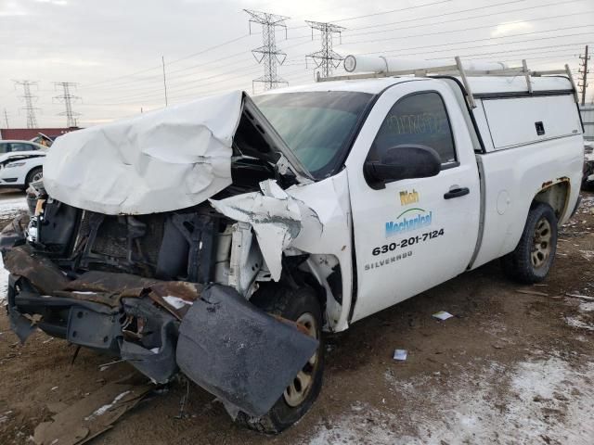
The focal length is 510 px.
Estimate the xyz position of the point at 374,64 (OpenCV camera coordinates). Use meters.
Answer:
(0.71, -1.46, 4.68)

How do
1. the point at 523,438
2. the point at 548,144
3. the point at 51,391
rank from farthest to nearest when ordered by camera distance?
the point at 548,144 → the point at 51,391 → the point at 523,438

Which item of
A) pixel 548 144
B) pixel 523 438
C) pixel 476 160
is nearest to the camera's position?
pixel 523 438

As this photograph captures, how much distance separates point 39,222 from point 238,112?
1604 mm

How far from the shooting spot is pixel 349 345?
398cm

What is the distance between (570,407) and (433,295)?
6.76 feet

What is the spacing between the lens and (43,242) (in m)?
3.27

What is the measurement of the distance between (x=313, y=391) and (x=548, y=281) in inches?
142

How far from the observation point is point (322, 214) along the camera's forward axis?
284 centimetres

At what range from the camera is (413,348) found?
156 inches

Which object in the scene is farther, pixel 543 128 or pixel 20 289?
pixel 543 128

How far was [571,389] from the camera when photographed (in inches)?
132

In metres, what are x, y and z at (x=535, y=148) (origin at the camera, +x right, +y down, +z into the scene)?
(2.26, -0.70, 4.82)

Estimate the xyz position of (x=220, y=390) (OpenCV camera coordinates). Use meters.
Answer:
(-0.34, 0.75, 2.26)

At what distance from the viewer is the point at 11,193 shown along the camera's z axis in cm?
1539

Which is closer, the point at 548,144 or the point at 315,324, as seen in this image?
the point at 315,324

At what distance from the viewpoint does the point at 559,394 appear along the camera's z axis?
10.8 feet

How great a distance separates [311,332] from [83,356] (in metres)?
1.96

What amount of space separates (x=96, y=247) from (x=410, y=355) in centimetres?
237

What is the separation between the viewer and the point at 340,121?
3432 millimetres

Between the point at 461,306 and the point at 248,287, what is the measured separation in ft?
9.67

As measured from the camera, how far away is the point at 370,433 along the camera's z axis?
2904 millimetres

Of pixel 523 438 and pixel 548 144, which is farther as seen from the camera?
pixel 548 144
